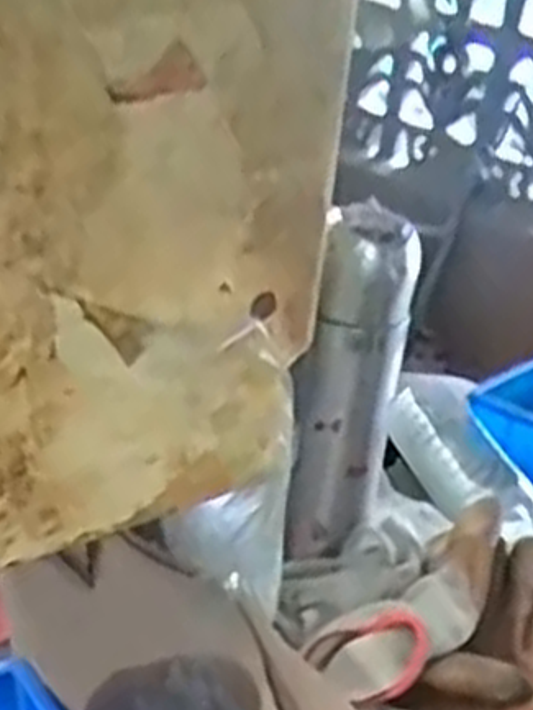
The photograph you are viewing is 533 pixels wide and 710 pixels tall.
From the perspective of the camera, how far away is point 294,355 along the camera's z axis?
607 millimetres

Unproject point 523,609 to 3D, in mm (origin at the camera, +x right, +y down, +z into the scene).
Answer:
(145, 143, 690)

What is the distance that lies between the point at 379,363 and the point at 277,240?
15.6 centimetres

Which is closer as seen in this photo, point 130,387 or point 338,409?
point 130,387

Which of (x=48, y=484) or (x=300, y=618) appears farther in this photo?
(x=300, y=618)

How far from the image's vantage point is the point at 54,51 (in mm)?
466

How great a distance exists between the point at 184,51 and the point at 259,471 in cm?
22.1

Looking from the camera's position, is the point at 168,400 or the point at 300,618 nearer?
the point at 168,400

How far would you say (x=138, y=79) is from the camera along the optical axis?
49.6cm

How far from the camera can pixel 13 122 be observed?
46.8 cm

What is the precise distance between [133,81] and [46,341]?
10.9cm

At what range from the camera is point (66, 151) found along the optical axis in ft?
1.594

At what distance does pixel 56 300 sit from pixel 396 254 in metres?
0.244

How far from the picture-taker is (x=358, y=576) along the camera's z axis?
703 millimetres

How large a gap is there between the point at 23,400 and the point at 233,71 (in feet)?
0.527

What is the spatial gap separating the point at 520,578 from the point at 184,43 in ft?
1.221

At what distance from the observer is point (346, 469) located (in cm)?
72.2

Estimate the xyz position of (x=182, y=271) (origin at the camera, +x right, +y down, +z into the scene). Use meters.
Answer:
(-0.037, -0.036, 0.543)

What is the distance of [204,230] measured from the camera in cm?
54.1

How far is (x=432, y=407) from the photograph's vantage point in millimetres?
1033

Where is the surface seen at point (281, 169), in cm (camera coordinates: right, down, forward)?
(0.6, -8.0, 55.4)
